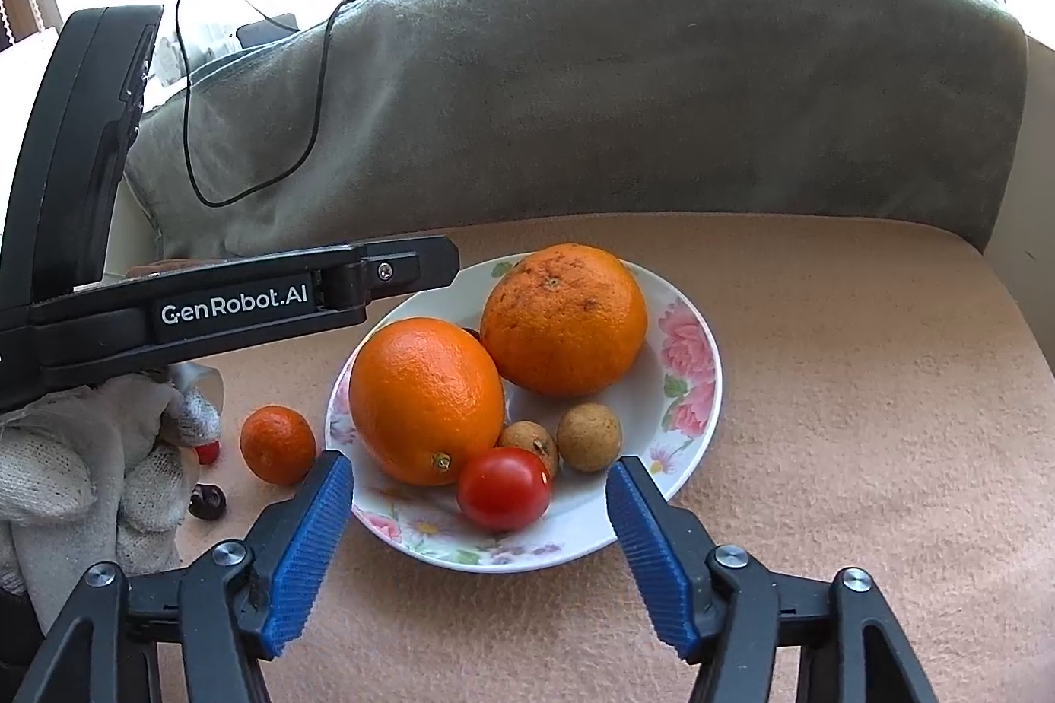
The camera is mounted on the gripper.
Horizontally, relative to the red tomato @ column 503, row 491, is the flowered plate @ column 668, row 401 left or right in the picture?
right
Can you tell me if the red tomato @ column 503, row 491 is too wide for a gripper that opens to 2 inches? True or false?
false
